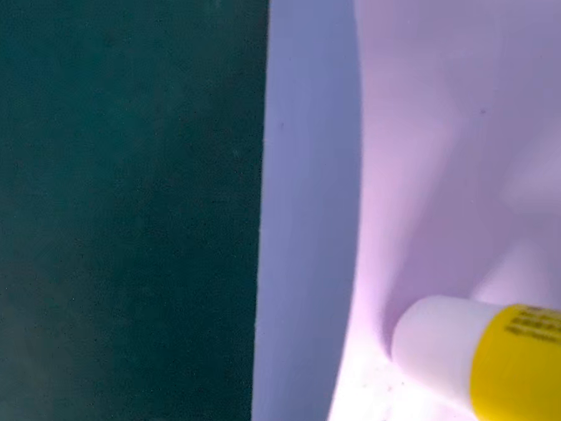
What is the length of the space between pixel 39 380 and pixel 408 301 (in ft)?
0.28

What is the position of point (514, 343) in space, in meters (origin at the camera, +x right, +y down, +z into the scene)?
(0.042, 0.023, 0.074)

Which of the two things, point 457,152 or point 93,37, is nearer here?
point 93,37

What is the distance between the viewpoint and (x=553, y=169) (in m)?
0.10

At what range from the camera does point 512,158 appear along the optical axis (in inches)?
3.93

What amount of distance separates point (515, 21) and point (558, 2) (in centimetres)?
1.0

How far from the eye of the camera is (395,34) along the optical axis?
3.43 inches

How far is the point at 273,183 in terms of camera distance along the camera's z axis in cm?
8.6

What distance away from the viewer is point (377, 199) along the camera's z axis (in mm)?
94

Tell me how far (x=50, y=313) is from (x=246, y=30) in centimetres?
6.5

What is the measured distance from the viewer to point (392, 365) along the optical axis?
4.14 inches

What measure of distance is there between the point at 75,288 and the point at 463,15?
0.309 feet

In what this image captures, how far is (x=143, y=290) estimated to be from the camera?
0.09 meters

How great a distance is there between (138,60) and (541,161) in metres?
0.09

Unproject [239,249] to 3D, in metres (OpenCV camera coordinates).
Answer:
(-0.009, 0.008, 0.090)

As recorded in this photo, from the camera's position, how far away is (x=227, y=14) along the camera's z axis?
7.9 cm

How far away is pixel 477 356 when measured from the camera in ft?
0.26

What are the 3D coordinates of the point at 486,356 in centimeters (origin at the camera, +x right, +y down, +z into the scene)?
(3.8, 2.6, 7.7)

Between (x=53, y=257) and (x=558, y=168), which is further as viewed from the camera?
(x=558, y=168)

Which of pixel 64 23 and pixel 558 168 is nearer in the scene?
pixel 64 23
